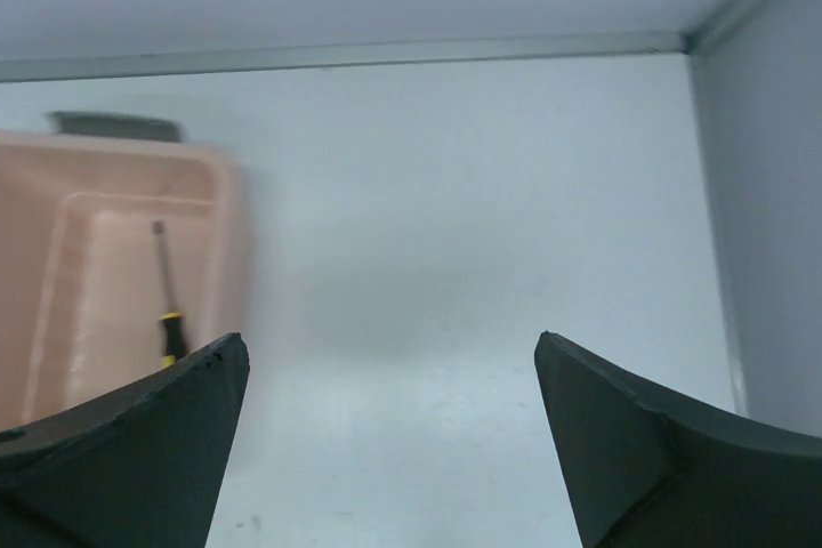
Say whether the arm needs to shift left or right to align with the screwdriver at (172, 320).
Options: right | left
left
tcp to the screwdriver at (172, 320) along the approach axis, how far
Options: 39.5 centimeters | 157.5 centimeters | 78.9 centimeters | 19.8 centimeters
19.8 centimeters
